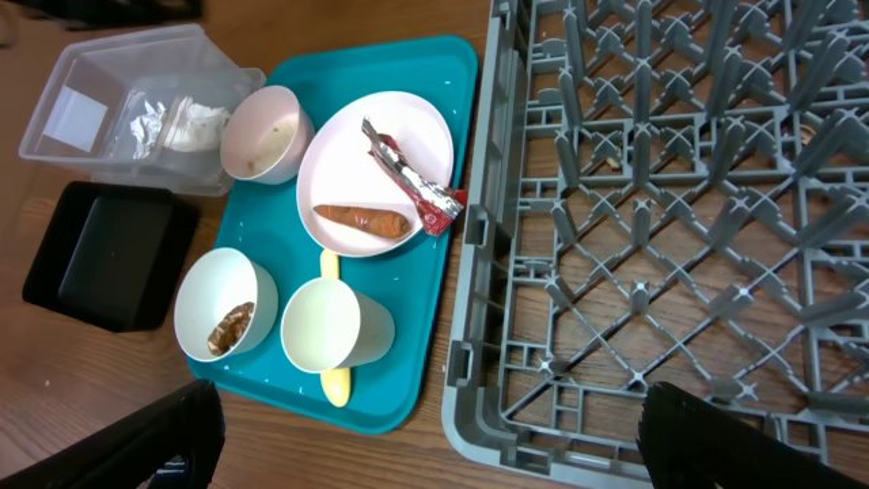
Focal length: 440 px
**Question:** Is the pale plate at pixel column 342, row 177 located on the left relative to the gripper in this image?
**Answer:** yes

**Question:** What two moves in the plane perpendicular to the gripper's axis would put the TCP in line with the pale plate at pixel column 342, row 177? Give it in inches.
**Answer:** Aligning the claw with the pale plate at pixel column 342, row 177 in the gripper's frame takes 4 inches to the left and 3 inches down.

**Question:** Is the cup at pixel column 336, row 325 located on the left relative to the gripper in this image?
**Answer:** yes

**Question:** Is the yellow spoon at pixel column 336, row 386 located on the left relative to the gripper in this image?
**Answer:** yes

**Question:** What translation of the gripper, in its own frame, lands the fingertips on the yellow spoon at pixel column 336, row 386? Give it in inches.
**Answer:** In the end effector's frame, the offset from the fingertips to the yellow spoon at pixel column 336, row 386 is 4 inches to the left, 9 inches down and 10 inches forward.

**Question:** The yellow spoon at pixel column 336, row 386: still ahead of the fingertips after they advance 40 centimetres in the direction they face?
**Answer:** no

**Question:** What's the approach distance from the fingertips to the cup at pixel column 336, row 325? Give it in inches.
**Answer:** The fingertips would draw level with the cup at pixel column 336, row 325 after a forward move of 9 inches.

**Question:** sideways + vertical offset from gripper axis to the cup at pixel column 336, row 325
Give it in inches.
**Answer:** To center the cup at pixel column 336, row 325 on the tool axis, the gripper moves 3 inches to the left and 6 inches down.

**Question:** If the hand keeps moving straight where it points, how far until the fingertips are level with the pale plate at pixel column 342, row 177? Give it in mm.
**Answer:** Projected onto the approach axis, the distance from the fingertips to the pale plate at pixel column 342, row 177 comes to 408 millimetres.

